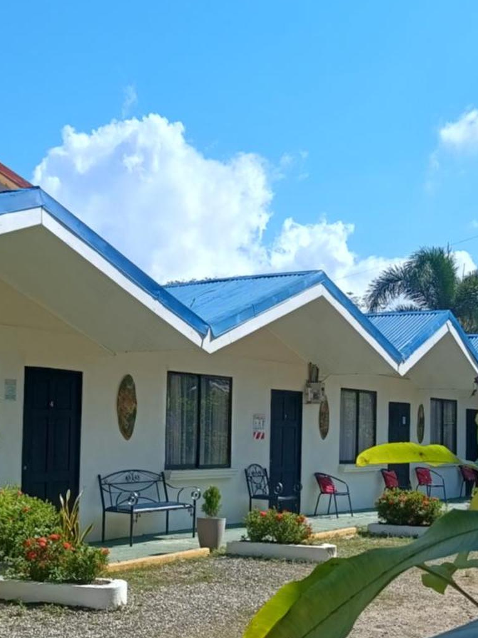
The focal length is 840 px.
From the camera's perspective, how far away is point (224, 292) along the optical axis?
14.2 meters

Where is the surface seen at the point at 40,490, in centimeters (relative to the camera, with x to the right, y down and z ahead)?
(-260, 225, 1081)

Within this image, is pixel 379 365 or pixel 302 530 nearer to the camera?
pixel 302 530

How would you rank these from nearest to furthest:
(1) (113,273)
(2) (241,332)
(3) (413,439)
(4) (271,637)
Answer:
1. (4) (271,637)
2. (1) (113,273)
3. (2) (241,332)
4. (3) (413,439)

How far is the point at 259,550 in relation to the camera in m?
10.7

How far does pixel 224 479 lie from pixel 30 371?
4219 millimetres

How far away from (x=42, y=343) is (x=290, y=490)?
616 cm

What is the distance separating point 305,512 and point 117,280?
7403 mm

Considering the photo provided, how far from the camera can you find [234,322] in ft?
37.5

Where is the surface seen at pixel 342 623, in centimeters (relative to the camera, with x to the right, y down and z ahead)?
(18, 54, 143)

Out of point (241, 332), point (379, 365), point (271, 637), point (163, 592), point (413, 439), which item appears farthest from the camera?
point (413, 439)

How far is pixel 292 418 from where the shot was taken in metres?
15.3

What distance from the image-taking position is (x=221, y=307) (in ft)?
40.9

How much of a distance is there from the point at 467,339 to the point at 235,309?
8.57m

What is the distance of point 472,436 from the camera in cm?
2211

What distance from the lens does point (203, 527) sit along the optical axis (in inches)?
428

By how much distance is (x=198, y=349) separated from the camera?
11511mm

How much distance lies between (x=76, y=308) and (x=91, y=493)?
266cm

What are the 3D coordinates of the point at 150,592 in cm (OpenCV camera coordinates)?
(-88, 272, 811)

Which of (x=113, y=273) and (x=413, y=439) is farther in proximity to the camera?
(x=413, y=439)

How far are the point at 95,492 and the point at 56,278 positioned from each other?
3.23m

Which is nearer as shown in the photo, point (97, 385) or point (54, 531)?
point (54, 531)

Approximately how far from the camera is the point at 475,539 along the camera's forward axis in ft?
4.78
